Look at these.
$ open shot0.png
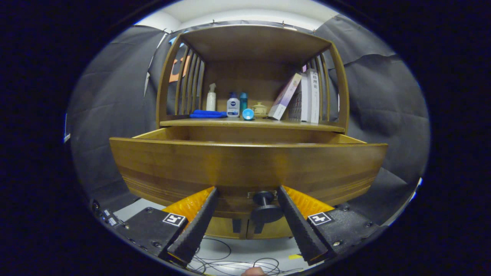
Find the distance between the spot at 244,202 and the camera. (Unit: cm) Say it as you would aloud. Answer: fifteen centimetres
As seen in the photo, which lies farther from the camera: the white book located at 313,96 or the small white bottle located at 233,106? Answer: the small white bottle
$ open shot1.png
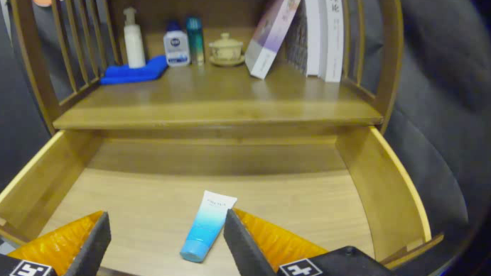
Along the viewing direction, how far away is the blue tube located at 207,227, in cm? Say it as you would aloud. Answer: twenty-five centimetres
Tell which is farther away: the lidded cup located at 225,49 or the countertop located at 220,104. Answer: the lidded cup
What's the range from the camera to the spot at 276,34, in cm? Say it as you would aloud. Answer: thirty-nine centimetres
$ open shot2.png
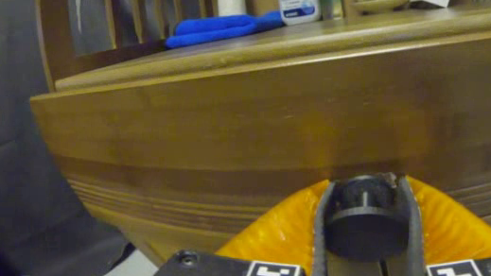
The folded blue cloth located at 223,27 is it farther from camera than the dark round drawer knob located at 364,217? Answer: yes
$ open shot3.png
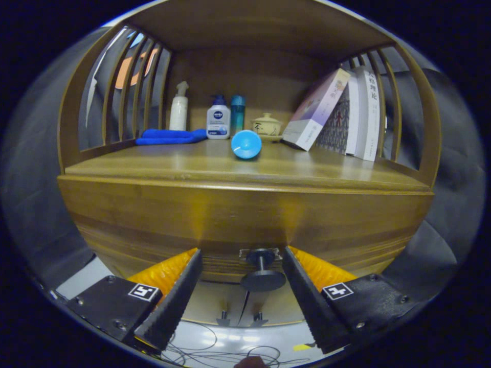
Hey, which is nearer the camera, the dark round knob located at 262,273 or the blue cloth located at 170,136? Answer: the dark round knob
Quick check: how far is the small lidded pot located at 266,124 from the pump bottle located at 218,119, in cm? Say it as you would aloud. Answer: twelve centimetres
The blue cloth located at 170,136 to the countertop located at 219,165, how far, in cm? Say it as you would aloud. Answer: twenty-three centimetres
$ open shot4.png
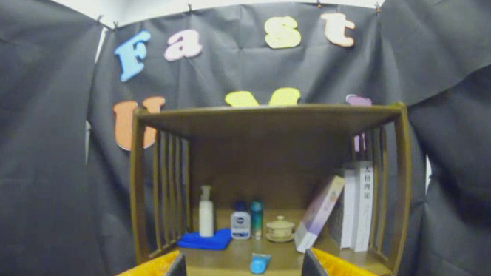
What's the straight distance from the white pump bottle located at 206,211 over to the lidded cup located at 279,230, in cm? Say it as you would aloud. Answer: twenty-three centimetres
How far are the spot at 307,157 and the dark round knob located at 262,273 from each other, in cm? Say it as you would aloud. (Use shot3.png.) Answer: eighteen centimetres
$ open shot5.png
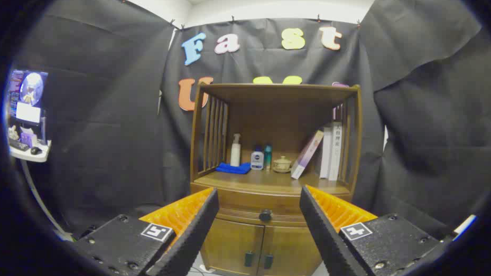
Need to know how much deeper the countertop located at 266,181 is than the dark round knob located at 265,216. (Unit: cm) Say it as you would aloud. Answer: seventeen centimetres
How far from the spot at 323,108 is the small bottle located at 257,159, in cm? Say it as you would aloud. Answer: forty-five centimetres
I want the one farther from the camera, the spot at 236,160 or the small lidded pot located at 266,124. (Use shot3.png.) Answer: the small lidded pot located at 266,124
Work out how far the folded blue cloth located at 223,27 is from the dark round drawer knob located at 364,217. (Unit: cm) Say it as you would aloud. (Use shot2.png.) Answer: thirty-three centimetres
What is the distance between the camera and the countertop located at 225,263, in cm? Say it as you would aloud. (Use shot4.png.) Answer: forty-eight centimetres
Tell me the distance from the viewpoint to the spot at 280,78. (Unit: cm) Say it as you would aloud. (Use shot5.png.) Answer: one hundred fifteen centimetres
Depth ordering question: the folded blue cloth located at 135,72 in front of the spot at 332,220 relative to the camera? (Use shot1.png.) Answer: no
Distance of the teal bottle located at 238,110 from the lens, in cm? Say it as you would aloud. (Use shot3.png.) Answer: thirty-nine centimetres
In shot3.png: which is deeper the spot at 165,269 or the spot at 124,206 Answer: the spot at 124,206
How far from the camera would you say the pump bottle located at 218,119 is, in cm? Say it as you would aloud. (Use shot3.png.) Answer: thirty-eight centimetres
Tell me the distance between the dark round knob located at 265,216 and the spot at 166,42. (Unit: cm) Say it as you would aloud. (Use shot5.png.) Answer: one hundred seventy centimetres
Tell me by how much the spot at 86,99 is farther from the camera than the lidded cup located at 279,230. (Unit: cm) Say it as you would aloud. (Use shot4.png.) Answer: fifty-one centimetres
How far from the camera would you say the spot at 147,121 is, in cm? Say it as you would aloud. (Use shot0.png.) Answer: eighty-seven centimetres
